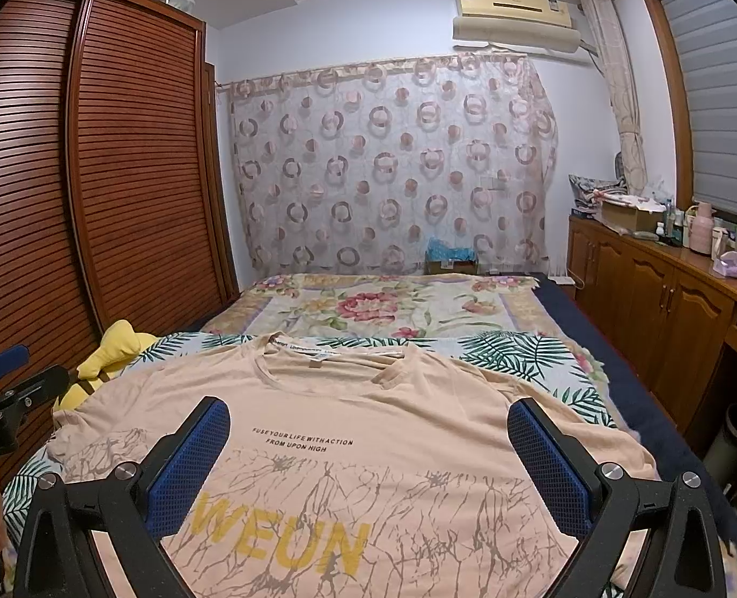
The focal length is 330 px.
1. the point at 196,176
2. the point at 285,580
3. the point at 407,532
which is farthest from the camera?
the point at 196,176

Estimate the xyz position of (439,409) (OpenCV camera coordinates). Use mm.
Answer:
(72, 114, 326)

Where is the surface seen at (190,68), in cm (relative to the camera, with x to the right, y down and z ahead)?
(-77.2, -99.7, 102.9)

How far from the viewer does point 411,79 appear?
5.983ft

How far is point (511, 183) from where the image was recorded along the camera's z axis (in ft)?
6.426

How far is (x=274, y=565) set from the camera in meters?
0.175

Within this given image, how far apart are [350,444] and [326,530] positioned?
0.321 feet

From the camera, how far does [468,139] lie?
192.3cm

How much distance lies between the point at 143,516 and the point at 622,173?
100.35 inches

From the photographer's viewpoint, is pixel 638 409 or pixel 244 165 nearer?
pixel 638 409

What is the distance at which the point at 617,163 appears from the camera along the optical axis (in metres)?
1.714

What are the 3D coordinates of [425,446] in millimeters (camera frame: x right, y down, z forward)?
(52, 137, 286)

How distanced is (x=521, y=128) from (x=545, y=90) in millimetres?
379

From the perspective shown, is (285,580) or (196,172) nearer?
(285,580)

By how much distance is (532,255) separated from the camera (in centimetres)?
208.7

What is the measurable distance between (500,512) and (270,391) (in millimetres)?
286

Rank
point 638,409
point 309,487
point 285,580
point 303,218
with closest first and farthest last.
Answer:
1. point 285,580
2. point 309,487
3. point 638,409
4. point 303,218

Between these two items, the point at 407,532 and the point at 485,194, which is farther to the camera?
the point at 485,194

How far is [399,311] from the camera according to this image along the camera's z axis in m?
1.273

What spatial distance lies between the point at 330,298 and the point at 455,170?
125.0cm

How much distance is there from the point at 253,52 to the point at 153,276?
6.331ft

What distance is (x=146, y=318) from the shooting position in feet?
3.193

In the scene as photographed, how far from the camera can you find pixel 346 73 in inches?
73.35
